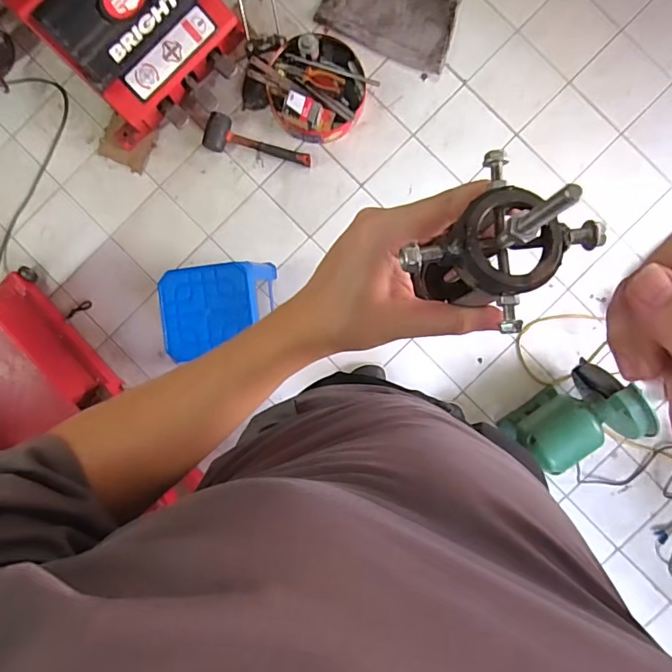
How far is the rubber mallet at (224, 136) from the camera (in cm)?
130.6
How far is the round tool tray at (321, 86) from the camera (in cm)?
128.4
